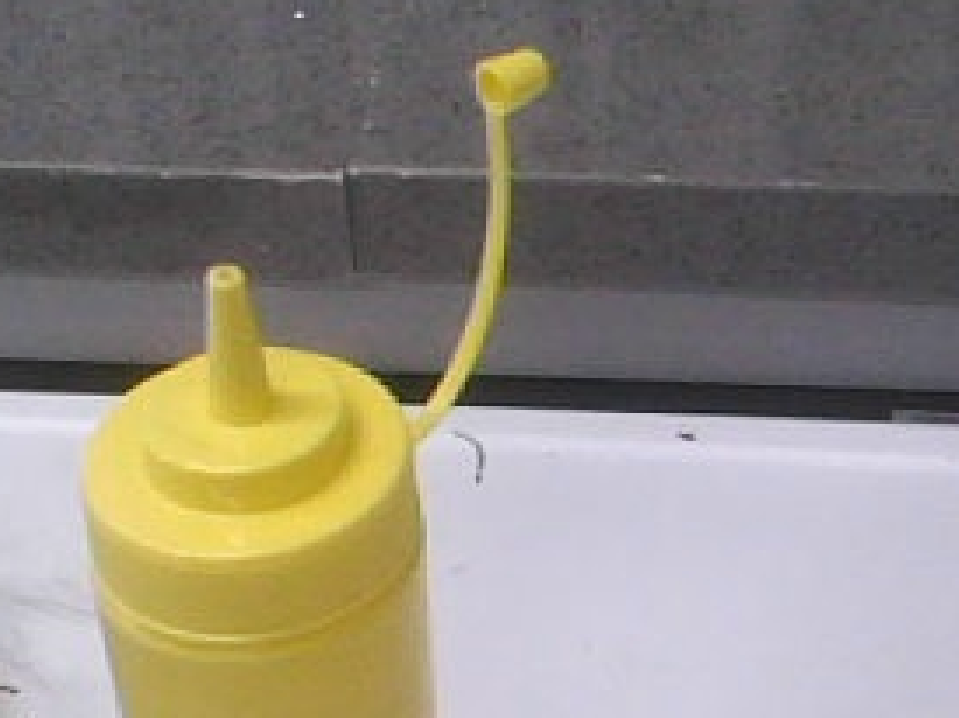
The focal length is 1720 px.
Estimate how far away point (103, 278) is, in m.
0.560
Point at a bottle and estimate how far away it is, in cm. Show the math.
Position in the image: (253, 495)
Opposite edges: (88, 535), (425, 573)
Size in pixels = sqrt((425 - 88)**2 + (573 - 535)**2) = 339 px
Actual size ~ 6.2 cm
Distance = focal length * actual size / size in pixels = 1720 * 6.2 / 339 = 31.5 cm
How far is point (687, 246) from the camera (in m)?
0.530
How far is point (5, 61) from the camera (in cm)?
59.1
